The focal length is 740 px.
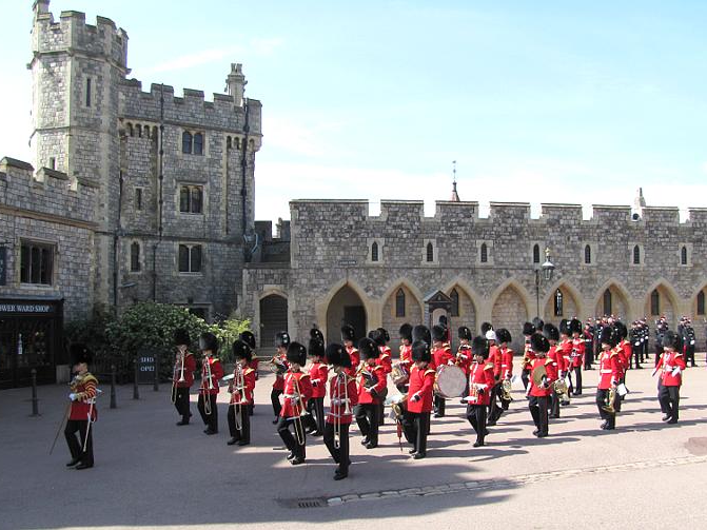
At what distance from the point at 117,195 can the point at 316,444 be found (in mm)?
21833

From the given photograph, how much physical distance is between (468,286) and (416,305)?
7.09 ft

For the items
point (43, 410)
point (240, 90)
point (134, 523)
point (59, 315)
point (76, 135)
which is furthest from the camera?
point (240, 90)

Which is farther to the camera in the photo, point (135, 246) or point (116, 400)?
point (135, 246)

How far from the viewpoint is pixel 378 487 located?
8.60 m

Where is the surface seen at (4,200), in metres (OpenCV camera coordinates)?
(-8.77, -1.62, 18.91)

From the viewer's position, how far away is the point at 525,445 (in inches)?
433

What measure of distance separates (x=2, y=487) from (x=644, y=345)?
21170mm

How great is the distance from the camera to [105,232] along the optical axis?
97.7ft

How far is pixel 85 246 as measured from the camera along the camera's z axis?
22119 mm

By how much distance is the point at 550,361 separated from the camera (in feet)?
39.4

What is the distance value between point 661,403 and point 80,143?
77.4ft

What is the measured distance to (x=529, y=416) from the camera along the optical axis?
45.6ft

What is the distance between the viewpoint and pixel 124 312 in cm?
2117

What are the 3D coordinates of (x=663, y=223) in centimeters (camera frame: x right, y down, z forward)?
(1274, -169, 3017)

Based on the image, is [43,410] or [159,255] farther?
[159,255]

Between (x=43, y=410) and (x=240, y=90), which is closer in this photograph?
(x=43, y=410)

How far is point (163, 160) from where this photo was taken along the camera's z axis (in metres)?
31.8

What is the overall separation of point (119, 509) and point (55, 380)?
14.0m

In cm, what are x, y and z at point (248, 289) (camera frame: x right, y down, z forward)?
(-397, 92, 2812)

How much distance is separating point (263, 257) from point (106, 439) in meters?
22.9

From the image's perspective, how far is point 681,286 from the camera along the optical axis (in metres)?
30.1

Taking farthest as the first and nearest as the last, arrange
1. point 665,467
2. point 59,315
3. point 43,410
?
point 59,315 → point 43,410 → point 665,467
